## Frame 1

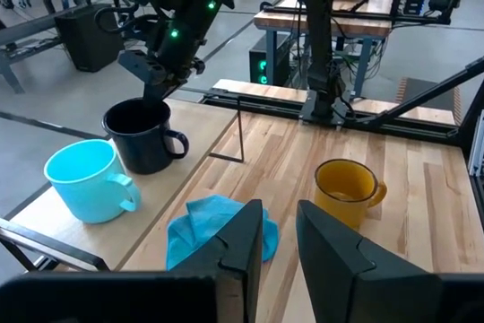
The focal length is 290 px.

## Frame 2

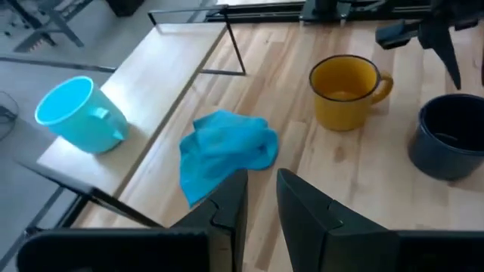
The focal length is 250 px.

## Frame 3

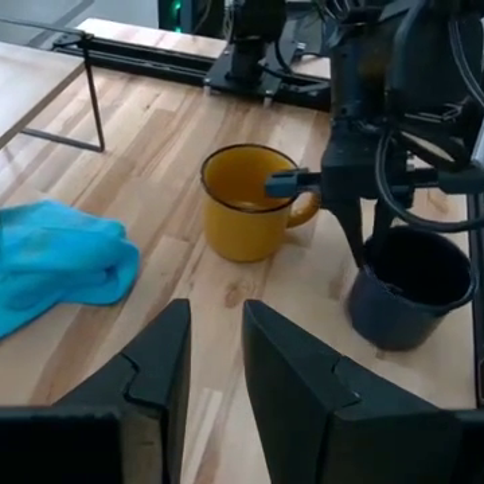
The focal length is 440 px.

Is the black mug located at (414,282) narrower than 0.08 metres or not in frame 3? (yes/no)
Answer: no
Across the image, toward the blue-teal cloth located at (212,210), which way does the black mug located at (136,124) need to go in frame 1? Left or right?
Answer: right
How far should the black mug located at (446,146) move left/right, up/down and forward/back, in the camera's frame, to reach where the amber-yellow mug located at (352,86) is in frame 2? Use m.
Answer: left: 0.056 metres; up: 0.109 metres; forward: 0.152 metres
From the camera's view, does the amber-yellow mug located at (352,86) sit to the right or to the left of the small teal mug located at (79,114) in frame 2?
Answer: right
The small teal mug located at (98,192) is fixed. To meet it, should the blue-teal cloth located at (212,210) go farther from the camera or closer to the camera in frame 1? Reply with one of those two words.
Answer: closer
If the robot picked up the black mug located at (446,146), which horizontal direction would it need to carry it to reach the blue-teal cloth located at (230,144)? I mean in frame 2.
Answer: left
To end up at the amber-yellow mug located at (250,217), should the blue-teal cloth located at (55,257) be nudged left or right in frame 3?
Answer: right
